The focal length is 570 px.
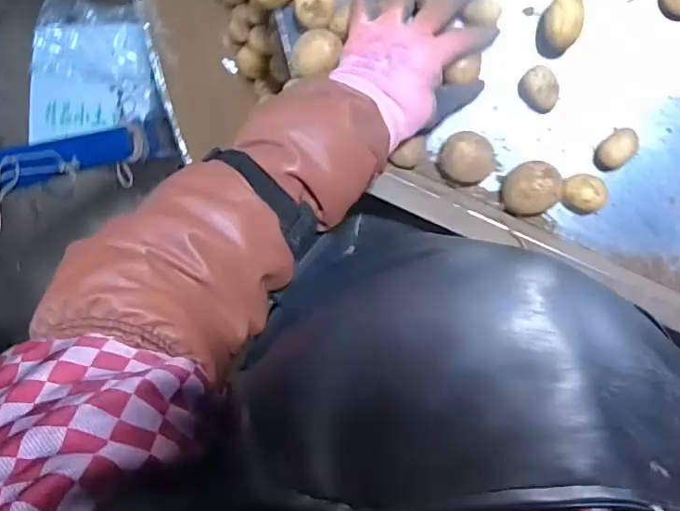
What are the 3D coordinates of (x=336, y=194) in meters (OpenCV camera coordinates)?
(-0.003, -0.043, 0.406)

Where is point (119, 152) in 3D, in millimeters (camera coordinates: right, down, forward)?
(-412, -171, 979)

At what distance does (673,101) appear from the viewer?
466 millimetres

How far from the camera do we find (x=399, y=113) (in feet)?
1.439

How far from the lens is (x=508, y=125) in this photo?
0.519m

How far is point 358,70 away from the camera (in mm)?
445

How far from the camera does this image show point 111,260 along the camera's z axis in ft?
0.963

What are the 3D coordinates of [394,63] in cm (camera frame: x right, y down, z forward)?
(4.0, -15.3, 44.1)

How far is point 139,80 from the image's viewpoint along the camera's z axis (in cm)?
118.7

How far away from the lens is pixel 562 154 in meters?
0.509

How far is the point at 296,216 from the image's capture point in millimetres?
399

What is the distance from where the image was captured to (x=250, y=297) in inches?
14.29
